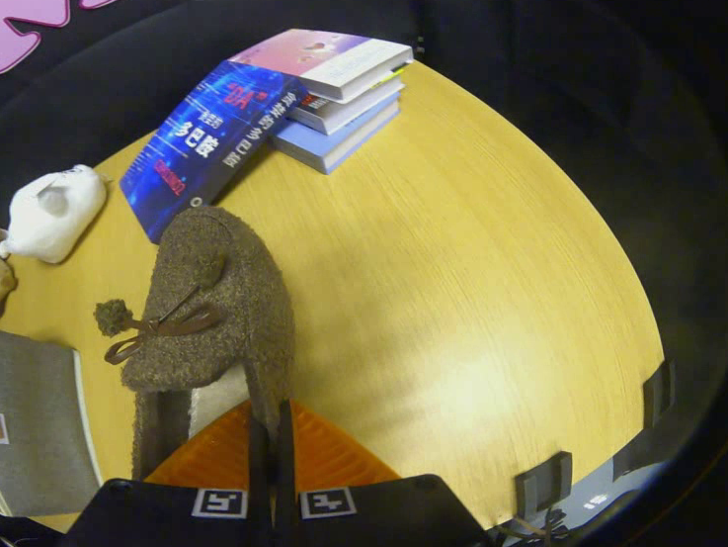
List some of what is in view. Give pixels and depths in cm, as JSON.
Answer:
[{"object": "blue book", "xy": [207, 147], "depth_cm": 31.3}, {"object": "white plush toy", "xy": [55, 212], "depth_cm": 29.2}, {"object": "dark bow", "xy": [148, 326], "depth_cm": 11.5}, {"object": "brown fuzzy shoe", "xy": [216, 307], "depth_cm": 12.7}, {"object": "grey fabric storage box", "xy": [25, 415], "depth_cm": 15.9}]

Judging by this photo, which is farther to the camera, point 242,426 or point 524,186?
point 524,186

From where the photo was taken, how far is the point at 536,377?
0.807 feet

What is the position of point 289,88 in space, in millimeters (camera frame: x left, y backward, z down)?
(68, -303, -239)

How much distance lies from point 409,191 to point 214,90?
11.94 inches

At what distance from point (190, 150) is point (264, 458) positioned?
378 mm

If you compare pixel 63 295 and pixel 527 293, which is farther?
pixel 63 295

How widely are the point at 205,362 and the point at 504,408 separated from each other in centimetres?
24.7

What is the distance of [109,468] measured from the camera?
0.744 feet

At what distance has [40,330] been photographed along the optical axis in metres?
0.31

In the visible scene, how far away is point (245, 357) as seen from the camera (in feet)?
0.39

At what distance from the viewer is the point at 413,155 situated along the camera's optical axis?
35.4cm

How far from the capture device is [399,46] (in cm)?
33.0

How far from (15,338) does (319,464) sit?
0.37 meters

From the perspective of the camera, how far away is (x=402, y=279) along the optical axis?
296 millimetres

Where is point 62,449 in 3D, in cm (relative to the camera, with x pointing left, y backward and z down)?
(31.6, -18.8, 23.9)

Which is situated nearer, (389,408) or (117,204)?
(389,408)

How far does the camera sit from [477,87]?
0.66 m
